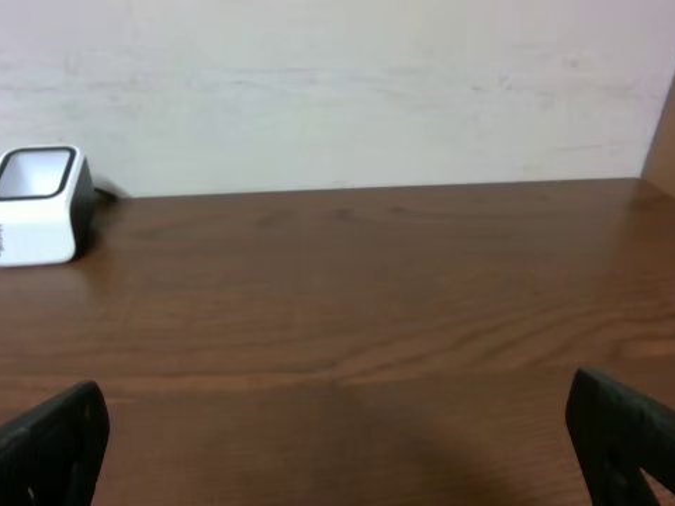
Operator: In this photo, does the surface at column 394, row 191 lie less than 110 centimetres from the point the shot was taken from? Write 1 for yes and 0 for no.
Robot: 1
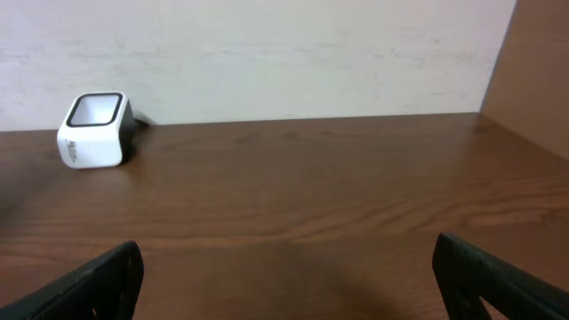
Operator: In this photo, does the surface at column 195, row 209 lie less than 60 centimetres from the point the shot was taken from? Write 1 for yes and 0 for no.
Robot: 1
